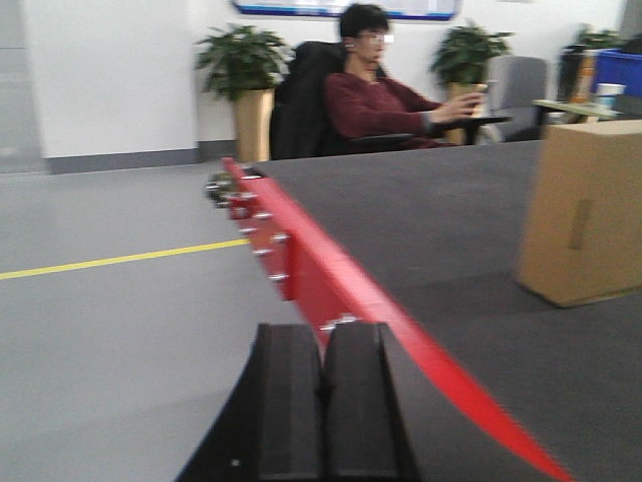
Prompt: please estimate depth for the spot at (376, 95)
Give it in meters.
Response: 1.99 m

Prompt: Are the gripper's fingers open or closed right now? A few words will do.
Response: Closed, or very nearly so

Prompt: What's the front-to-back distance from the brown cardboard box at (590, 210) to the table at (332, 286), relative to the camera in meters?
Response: 0.09 m

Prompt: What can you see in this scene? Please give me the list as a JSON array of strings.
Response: ["gripper fingers", "dark surface with a bright edge", "cardboard box", "seated person", "office chairs", "potted plants", "floor with a painted line", "wall", "cup", "blue bin"]

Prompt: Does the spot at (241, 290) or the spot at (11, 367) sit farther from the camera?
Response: the spot at (241, 290)

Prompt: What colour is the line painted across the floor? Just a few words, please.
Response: Yellow

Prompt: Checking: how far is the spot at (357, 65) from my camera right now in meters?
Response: 2.03 m

